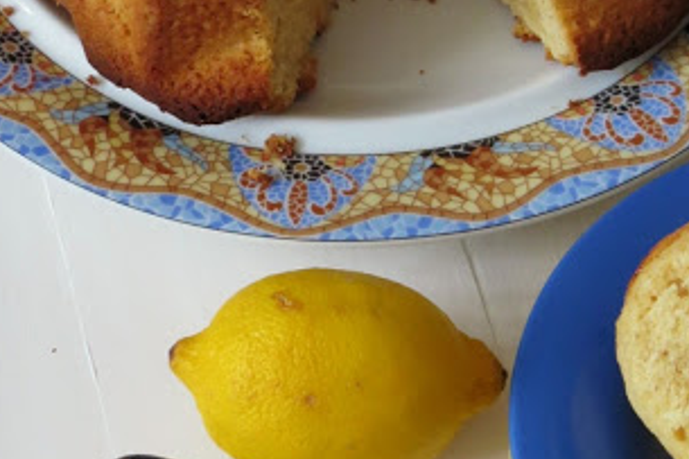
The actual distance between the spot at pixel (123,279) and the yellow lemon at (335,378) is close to 4.0 inches.
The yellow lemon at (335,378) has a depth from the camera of 23.4 inches.
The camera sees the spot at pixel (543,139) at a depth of 26.5 inches.
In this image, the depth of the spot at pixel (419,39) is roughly 28.0 inches.
